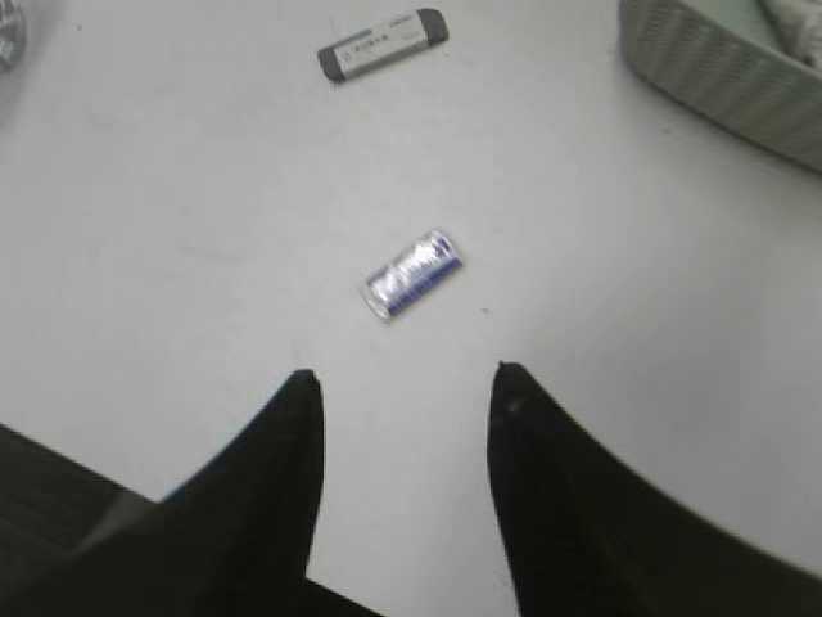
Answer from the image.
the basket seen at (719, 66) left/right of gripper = right
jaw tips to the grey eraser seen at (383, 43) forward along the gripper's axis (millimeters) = 230
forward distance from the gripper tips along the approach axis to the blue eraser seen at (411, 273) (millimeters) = 182
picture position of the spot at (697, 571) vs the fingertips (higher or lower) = lower
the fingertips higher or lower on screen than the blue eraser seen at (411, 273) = lower
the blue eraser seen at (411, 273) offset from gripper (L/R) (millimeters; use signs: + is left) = -5
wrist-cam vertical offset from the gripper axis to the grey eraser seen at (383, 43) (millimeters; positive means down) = -52
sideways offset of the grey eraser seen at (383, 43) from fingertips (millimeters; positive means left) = +7
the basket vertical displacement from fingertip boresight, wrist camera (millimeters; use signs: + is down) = -50
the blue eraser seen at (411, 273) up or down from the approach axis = down
